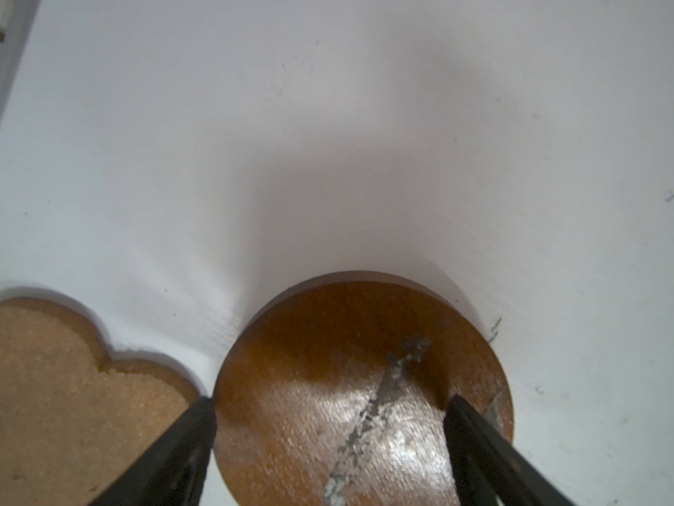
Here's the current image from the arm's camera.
**what depth is the cork flower coaster seen at (34, 394) at
A rough figure will do. Reply in plain English.**
In camera coordinates, the cork flower coaster seen at (34, 394) has a depth of 10 cm.

**what depth is the spot at pixel (478, 433) at
A rough figure will do. Reply in plain English.**
In camera coordinates, the spot at pixel (478, 433) has a depth of 8 cm.

**what depth is the spot at pixel (384, 32) at
A rough figure will do. Reply in plain English.**
In camera coordinates, the spot at pixel (384, 32) has a depth of 9 cm.

**what depth is the spot at pixel (119, 390) at
A rough figure will do. Reply in plain English.**
In camera coordinates, the spot at pixel (119, 390) has a depth of 11 cm.

